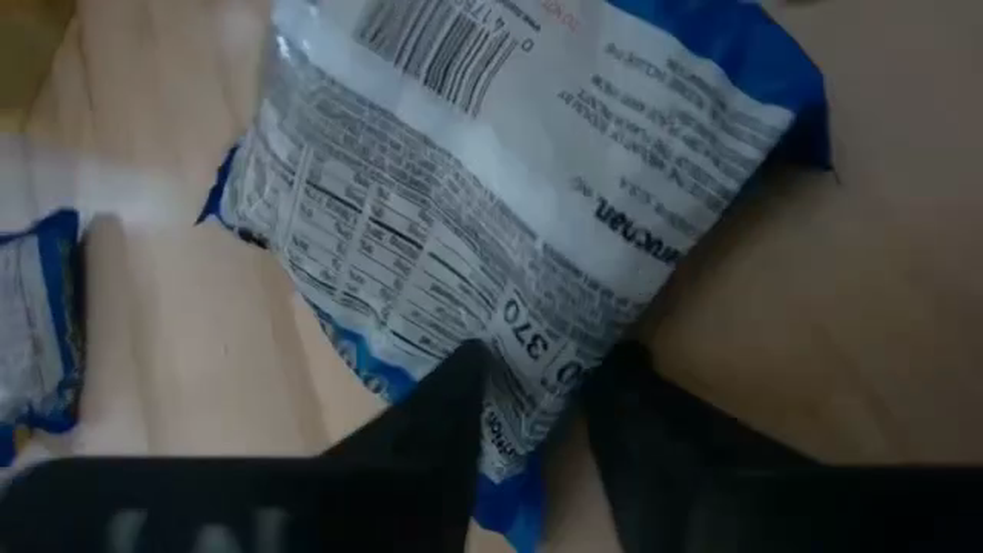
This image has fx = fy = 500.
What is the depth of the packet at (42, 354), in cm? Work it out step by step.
Actual span ≈ 13.4 cm
Edge pixels: (42, 220), (42, 429)
Span in pixels = 429 - 220 = 209 px
Depth = focal length * actual span / span in pixels = 500 * 13.4 / 209 = 32.1 cm
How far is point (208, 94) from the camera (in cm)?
22.3
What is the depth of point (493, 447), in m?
0.100
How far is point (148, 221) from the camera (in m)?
0.257
